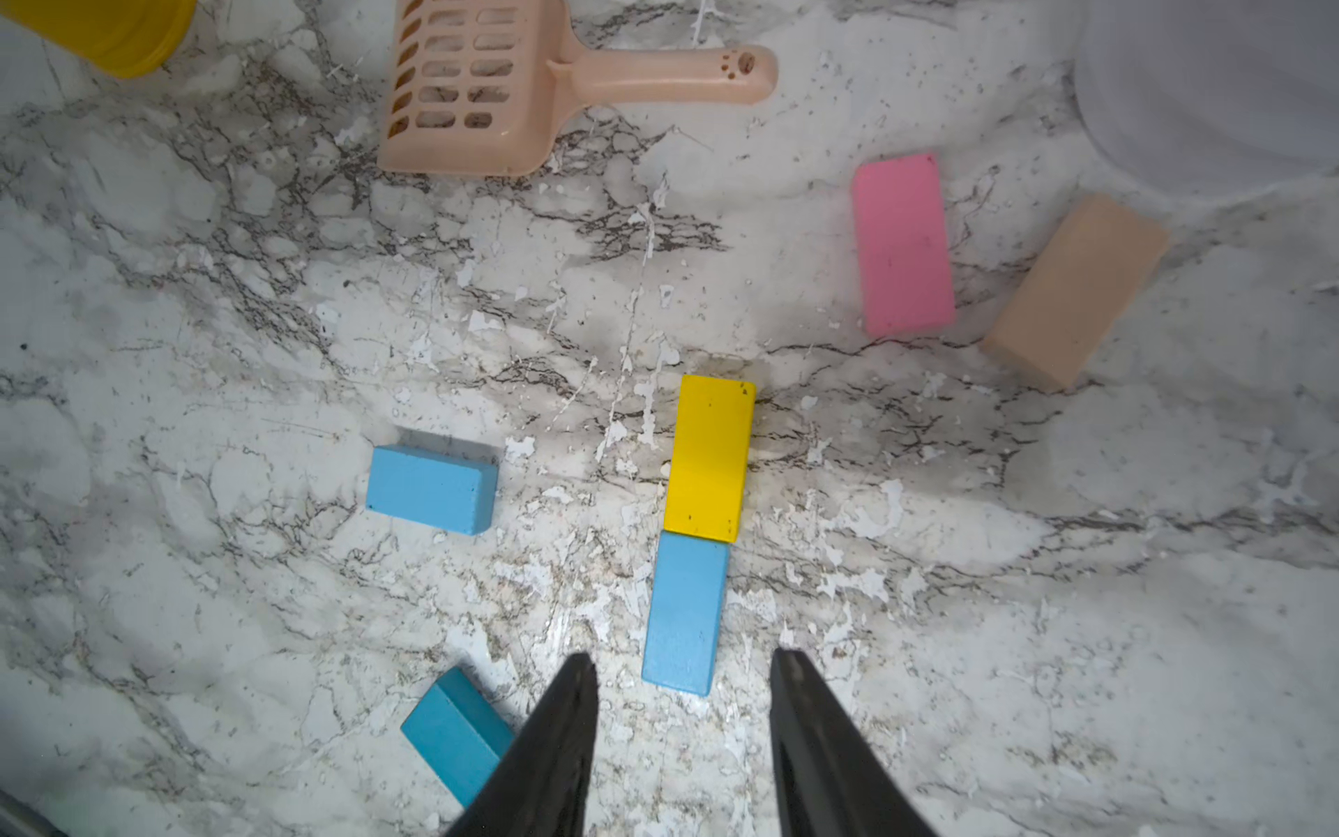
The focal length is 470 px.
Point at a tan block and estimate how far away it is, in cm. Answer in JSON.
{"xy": [1095, 266], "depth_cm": 16.6}
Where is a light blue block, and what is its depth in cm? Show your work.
Location: (434, 489)
Opposite edges: (369, 477), (493, 502)
Apparent size = √((493 - 369)² + (502 - 477)²) = 126 px
True size ≈ 6.1 cm
Depth = focal length · true size / apparent size = 470 · 6.1 / 126 = 22.8 cm
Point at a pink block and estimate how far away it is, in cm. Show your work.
Location: (895, 187)
Opposite edges: (892, 160), (911, 333)
Apparent size = √((911 - 892)² + (333 - 160)²) = 174 px
True size ≈ 6.2 cm
Depth = focal length · true size / apparent size = 470 · 6.2 / 174 = 16.7 cm
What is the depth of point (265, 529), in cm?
24.9
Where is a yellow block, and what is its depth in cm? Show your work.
Location: (713, 428)
Opposite edges: (672, 454), (746, 463)
Apparent size = √((746 - 672)² + (463 - 454)²) = 75 px
True size ≈ 3.0 cm
Depth = focal length · true size / apparent size = 470 · 3.0 / 75 = 18.8 cm
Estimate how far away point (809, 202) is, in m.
0.199
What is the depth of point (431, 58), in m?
0.210
